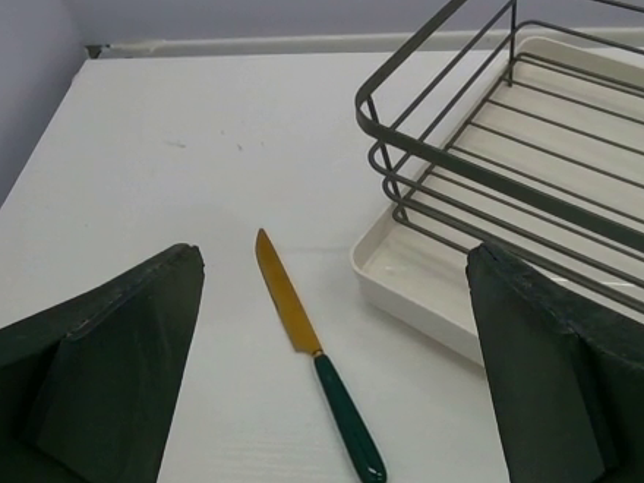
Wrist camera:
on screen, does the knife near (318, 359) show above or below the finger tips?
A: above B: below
B
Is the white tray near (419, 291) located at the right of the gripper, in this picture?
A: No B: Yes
B
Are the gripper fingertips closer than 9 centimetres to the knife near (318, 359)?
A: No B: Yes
A
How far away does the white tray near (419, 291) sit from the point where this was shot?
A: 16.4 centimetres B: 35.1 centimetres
B
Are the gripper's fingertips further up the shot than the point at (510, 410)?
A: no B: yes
B
